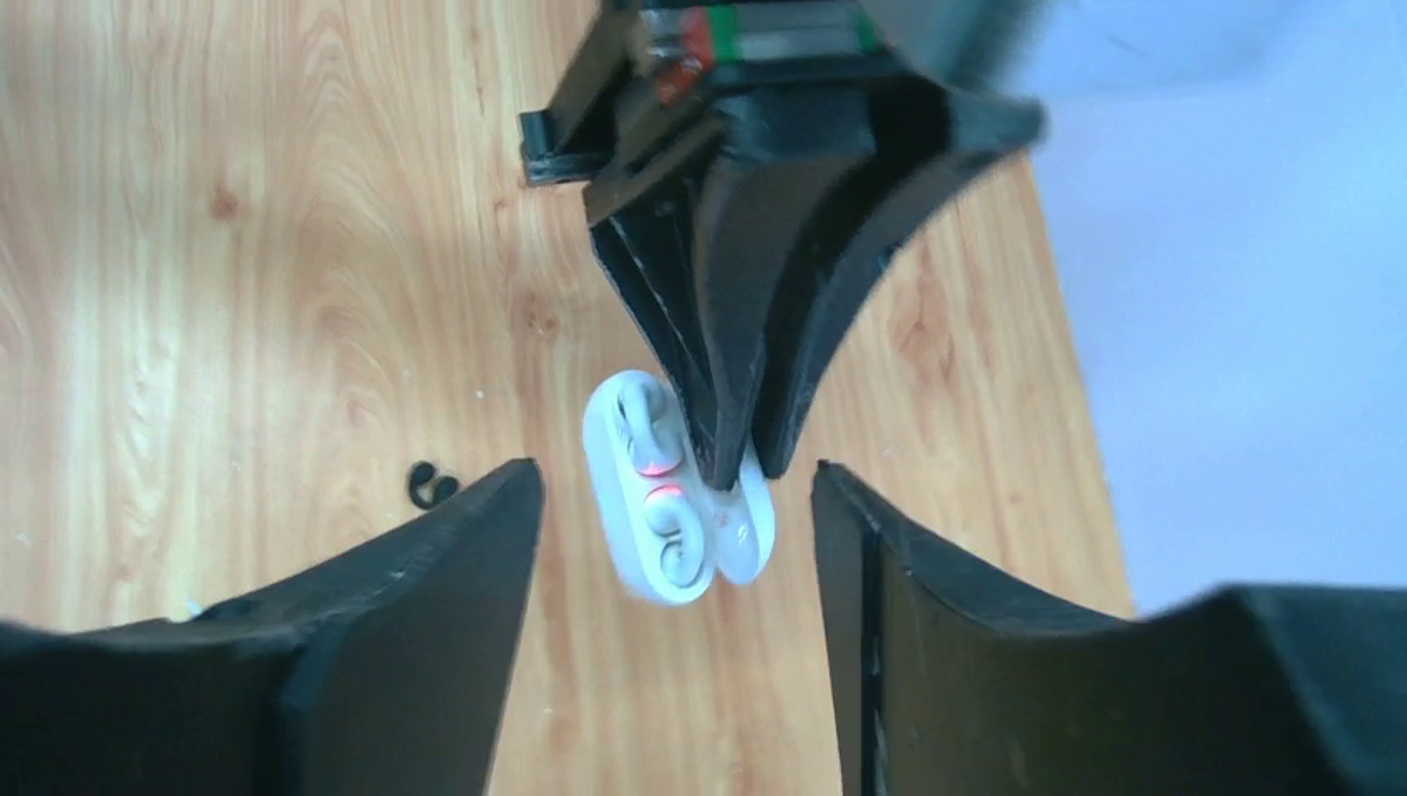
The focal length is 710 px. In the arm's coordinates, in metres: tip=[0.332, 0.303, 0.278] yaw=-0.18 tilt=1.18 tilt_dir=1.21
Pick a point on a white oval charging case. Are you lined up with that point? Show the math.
White oval charging case: at (691, 531)
Where the gripper would land if lowered vertically: (597, 506)
Error right in the picture ≈ 0.024 m
Error up in the picture ≈ -0.007 m
Picture right, in the arm's axes = (cos(yaw), sin(yaw)) = (cos(-0.18), sin(-0.18)) = (0.984, -0.179)
Picture up, in the arm's axes = (-sin(yaw), cos(yaw)) = (0.179, 0.984)
Move = error right × picture right + error up × picture up = 0.024 × (0.984, -0.179) + (-0.007) × (0.179, 0.984) = (0.022, -0.011) m
Target = tip + move = (0.332, 0.303) + (0.022, -0.011) = (0.354, 0.292) m
Distance to move = √(0.022² + (-0.011)²) = 0.025 m
Lined up (within 0.02 m)? 0.025 ≥ 0.02, so no
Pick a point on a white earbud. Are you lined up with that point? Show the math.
White earbud: at (657, 448)
Where the gripper would land if lowered vertically: (597, 506)
Error right in the picture ≈ 0.014 m
Error up in the picture ≈ 0.015 m
Picture right, in the arm's axes = (cos(yaw), sin(yaw)) = (cos(-0.18), sin(-0.18)) = (0.984, -0.179)
Picture up, in the arm's axes = (-sin(yaw), cos(yaw)) = (0.179, 0.984)
Move = error right × picture right + error up × picture up = 0.014 × (0.984, -0.179) + 0.015 × (0.179, 0.984) = (0.016, 0.012) m
Target = tip + move = (0.332, 0.303) + (0.016, 0.012) = (0.348, 0.315) m
Distance to move = √(0.016² + 0.012²) = 0.02000 m
Lined up (within 0.02 m)? 0.02000 ≥ 0.02, so no
